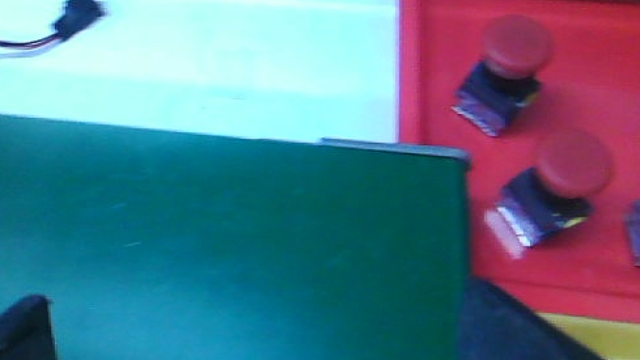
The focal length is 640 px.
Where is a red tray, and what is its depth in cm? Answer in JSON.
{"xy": [604, 5], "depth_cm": 45.6}
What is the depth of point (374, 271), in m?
0.316
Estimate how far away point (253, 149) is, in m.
0.347
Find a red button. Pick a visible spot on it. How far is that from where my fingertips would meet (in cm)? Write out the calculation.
Where the fingertips would meet: at (266, 338), depth: about 11.7 cm
Red button: at (572, 157), depth: about 32.6 cm
Forward = object depth - fingertip depth = 32.6 - 11.7 = 20.9 cm
Right of the fingertips: about 15.9 cm
Down from the fingertips: about -3.4 cm
Distance = sqrt(forward^2 + right^2 + down^2) = sqrt(20.9^2 + 15.9^2 + (-3.4)^2) = 26.5 cm
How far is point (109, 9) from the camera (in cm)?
48.5
